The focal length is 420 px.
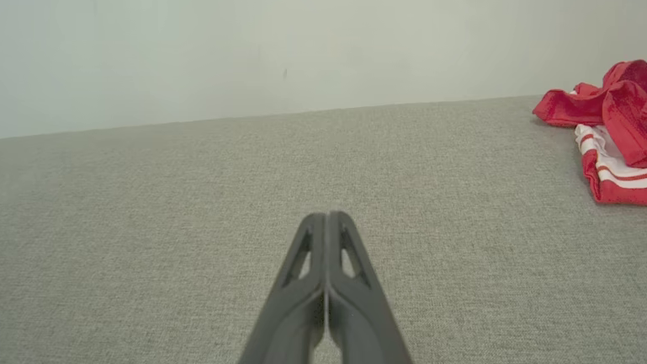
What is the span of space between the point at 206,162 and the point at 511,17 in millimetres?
465

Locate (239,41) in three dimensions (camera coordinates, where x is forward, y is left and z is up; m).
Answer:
(0.630, 0.124, 0.208)

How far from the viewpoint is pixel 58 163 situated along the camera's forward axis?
416 millimetres

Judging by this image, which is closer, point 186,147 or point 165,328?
point 165,328

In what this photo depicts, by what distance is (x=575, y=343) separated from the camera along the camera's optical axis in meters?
0.181

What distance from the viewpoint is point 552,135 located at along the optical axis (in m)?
0.347

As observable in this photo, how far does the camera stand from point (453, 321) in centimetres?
19.9

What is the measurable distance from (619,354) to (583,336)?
0.016 metres

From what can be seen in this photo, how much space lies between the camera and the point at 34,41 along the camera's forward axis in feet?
2.189

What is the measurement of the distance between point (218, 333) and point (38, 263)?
0.154m

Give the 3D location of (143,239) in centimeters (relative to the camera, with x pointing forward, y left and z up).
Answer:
(28.3, 12.3, -3.9)

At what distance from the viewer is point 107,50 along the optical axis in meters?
0.660

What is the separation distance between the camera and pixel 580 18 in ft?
1.839

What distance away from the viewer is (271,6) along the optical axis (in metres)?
0.603

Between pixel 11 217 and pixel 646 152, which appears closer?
pixel 646 152

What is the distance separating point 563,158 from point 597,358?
0.178 m

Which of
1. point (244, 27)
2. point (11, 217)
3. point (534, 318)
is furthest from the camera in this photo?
point (244, 27)

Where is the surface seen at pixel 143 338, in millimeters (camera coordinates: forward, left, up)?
(216, 96, -83)

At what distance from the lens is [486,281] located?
21.7 cm

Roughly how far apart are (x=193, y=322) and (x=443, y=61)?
1.728ft

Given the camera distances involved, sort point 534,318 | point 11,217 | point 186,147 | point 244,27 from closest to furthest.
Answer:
1. point 534,318
2. point 11,217
3. point 186,147
4. point 244,27

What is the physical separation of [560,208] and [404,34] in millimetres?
411

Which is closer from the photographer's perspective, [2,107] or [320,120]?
[320,120]
